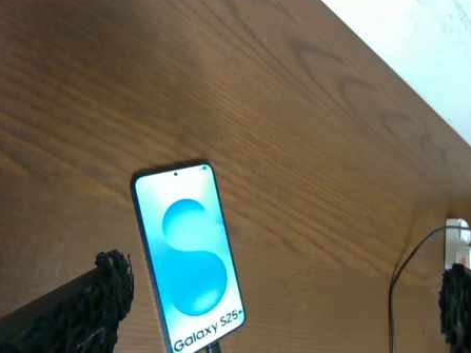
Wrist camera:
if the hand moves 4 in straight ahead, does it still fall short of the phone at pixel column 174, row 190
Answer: Yes.
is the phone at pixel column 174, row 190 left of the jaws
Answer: Yes.
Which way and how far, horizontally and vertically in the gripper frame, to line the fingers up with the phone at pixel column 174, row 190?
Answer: Left: 3.8 in, down: 3.1 in.
